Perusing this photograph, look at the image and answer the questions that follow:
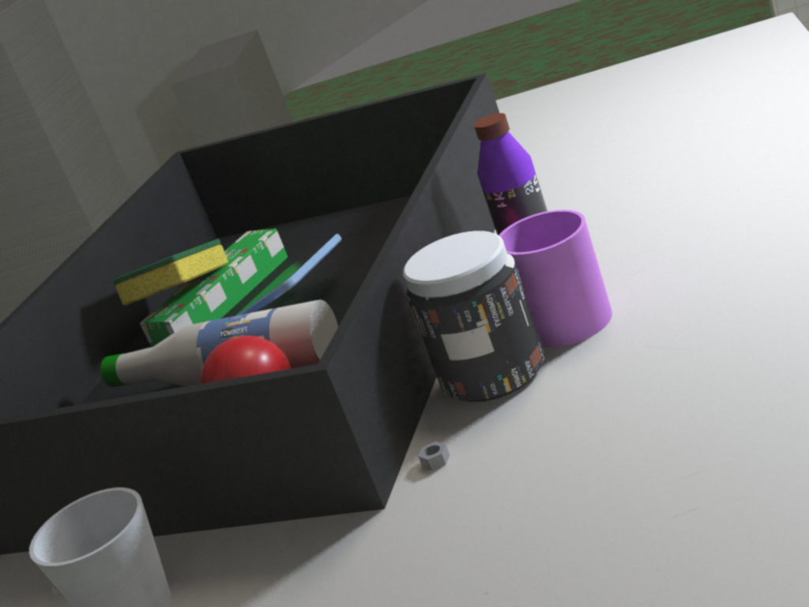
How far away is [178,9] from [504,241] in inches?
174.24

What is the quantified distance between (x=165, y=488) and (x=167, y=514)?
25 millimetres

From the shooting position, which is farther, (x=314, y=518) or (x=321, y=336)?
(x=321, y=336)

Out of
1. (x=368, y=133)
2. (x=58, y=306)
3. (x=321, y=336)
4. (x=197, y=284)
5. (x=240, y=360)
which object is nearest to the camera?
(x=240, y=360)

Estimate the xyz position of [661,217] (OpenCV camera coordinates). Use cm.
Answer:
(24.2, -8.1, 112.6)

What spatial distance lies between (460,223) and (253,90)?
10.961 ft

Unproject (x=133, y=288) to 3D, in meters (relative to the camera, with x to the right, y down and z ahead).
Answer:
(-0.269, -0.015, 1.193)

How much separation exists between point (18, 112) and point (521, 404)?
1995 mm

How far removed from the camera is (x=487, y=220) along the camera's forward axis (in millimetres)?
1214

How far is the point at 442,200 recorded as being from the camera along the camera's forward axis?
1090 millimetres

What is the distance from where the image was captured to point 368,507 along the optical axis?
857 mm

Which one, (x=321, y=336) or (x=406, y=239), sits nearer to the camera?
(x=406, y=239)

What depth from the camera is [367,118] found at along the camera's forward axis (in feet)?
4.454

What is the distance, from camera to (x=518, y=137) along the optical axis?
1458 mm

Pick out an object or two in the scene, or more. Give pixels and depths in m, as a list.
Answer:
- sponge (170, 272): 1.179 m
- mug (559, 276): 0.947 m

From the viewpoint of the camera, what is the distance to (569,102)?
4.955ft

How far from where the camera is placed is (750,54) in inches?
56.75

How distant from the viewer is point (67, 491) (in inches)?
36.35
